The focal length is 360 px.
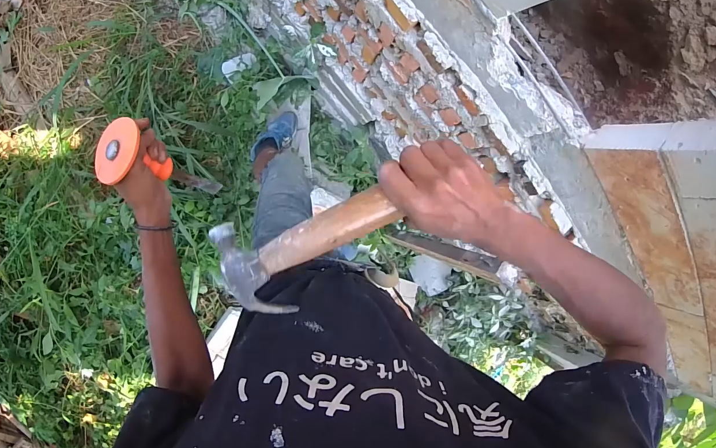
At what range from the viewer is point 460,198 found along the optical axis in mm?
289

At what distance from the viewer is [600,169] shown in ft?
1.678

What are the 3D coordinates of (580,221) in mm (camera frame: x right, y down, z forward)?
(475, 0, 653)

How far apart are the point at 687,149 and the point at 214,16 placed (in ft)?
5.189

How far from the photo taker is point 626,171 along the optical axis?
0.450m

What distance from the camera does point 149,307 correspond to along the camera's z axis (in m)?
0.349

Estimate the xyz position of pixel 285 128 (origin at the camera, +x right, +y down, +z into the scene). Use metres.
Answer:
(-0.271, -0.349, 1.260)

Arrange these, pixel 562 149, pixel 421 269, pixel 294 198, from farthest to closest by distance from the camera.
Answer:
pixel 421 269
pixel 294 198
pixel 562 149

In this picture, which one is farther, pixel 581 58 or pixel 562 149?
pixel 581 58

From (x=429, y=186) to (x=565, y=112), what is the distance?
0.430 m

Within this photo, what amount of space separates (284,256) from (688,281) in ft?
2.335

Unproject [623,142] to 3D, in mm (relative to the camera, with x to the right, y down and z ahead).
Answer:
(422, -127, 438)

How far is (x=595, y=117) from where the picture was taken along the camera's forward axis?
787mm

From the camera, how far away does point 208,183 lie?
19.27 inches

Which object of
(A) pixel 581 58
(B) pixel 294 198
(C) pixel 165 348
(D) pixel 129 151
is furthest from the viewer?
(A) pixel 581 58

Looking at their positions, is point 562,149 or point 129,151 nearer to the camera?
point 129,151

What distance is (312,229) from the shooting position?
29.8cm

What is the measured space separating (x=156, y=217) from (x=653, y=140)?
67.8cm

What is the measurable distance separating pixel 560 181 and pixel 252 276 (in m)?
0.606

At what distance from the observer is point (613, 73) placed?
79.0 centimetres

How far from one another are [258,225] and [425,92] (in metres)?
0.460

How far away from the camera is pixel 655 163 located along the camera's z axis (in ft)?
1.258
